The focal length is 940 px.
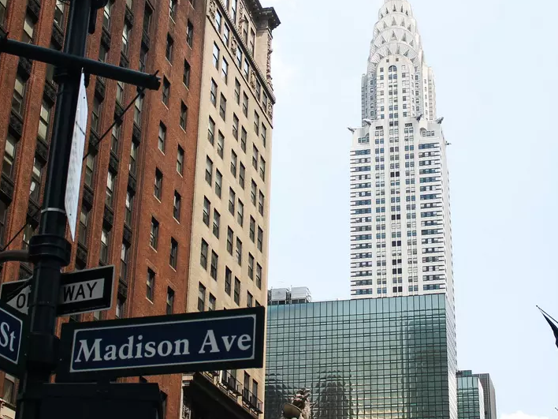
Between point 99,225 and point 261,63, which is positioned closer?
point 99,225

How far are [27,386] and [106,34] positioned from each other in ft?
142

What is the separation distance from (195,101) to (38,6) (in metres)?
19.5

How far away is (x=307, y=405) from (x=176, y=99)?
2539 centimetres

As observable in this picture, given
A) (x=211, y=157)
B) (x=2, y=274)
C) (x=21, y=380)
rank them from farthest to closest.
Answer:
(x=211, y=157) → (x=2, y=274) → (x=21, y=380)

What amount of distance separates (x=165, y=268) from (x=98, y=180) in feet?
30.3

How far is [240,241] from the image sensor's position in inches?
2694

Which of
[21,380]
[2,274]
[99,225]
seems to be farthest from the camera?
[99,225]

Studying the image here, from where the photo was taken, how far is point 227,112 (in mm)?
68048

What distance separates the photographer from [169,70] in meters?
58.0

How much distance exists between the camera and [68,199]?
882 centimetres

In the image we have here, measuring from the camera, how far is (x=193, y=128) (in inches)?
2412

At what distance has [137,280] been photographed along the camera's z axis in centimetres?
5062

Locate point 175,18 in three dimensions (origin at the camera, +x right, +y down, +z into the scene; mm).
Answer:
(-6581, -12123, 59869)

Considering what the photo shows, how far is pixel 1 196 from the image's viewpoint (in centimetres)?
3897

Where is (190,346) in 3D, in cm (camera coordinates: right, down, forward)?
(-79, 122, 836)

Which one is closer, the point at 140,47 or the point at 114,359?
the point at 114,359

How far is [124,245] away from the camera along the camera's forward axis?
50.0 meters

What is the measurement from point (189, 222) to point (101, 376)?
5079 cm

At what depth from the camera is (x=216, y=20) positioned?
67.7 metres

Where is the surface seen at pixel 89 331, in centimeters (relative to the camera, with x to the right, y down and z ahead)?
(-170, 110, 849)

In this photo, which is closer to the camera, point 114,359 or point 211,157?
point 114,359

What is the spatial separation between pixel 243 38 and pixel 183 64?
14.9 m
